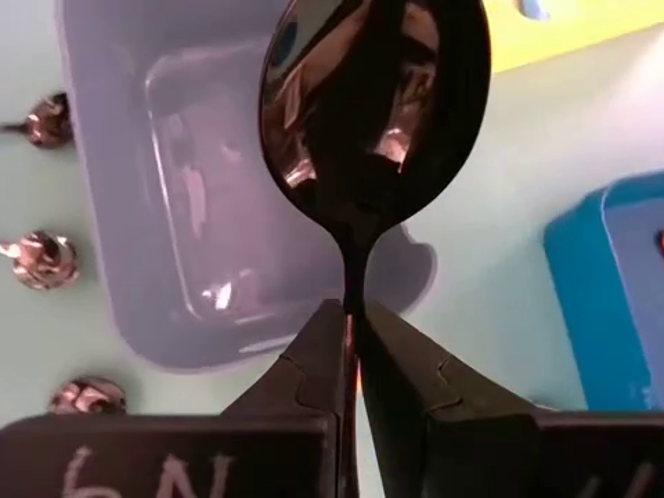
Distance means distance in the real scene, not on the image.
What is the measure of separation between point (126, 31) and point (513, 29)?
0.216m

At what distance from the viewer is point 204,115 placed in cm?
27.7

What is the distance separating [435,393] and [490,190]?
0.250 metres

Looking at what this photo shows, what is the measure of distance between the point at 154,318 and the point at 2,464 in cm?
19.3

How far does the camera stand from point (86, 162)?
0.633ft

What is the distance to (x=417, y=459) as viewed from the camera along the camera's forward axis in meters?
0.067

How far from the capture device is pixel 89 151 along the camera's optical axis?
198mm

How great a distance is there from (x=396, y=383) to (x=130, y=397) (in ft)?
0.745

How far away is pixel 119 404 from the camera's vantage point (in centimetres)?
24.0

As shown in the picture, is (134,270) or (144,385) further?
(144,385)

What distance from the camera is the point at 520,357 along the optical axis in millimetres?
278

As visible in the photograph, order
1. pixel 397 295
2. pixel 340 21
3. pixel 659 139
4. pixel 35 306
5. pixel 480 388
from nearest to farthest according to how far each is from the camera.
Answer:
1. pixel 480 388
2. pixel 340 21
3. pixel 397 295
4. pixel 35 306
5. pixel 659 139

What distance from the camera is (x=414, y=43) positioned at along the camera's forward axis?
93 millimetres

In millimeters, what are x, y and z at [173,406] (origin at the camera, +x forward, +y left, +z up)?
(255, 91, -90)

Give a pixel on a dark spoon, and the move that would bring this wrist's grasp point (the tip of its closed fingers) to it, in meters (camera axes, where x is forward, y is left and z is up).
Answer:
(371, 96), offset (-0.014, -0.001, 0.050)

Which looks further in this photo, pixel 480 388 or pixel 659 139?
pixel 659 139

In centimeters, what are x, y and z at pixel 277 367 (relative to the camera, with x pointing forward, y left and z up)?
(7.2, 0.9, -1.9)

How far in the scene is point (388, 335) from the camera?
0.085 meters
